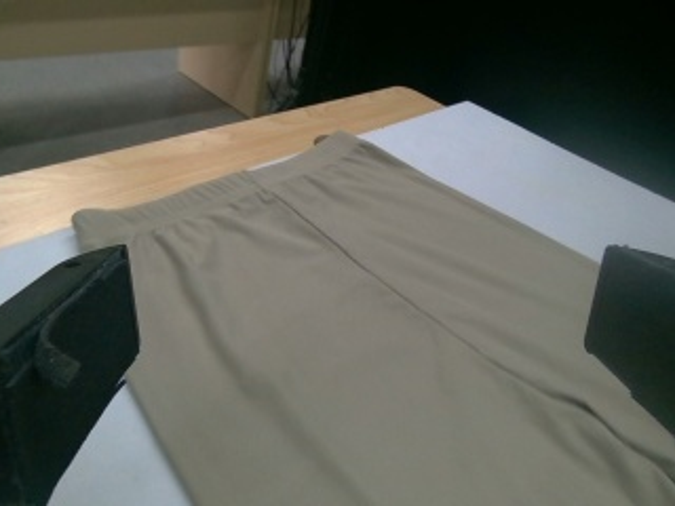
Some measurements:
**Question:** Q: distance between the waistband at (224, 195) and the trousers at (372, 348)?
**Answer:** 16.6 cm.

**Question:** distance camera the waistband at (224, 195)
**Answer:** 34.4 cm.

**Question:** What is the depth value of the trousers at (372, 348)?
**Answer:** 26.2 cm.

